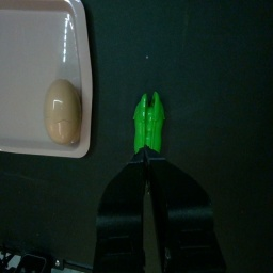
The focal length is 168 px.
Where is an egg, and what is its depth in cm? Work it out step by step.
Pixel: (60, 110)
Endpoints: (44, 111), (81, 111)
Size in the image = 81 - 44 = 37 px
Actual size ~ 4.3 cm
Depth = focal length * actual size / size in the image = 168 * 4.3 / 37 = 19.5 cm
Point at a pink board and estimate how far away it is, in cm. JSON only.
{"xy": [43, 43], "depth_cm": 22.9}
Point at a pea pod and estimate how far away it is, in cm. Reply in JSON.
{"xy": [148, 120], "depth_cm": 21.1}
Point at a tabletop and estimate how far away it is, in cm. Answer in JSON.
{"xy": [212, 85], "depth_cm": 20.6}
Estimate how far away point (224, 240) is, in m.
0.245
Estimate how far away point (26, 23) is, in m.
0.229
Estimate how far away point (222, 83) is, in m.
0.204
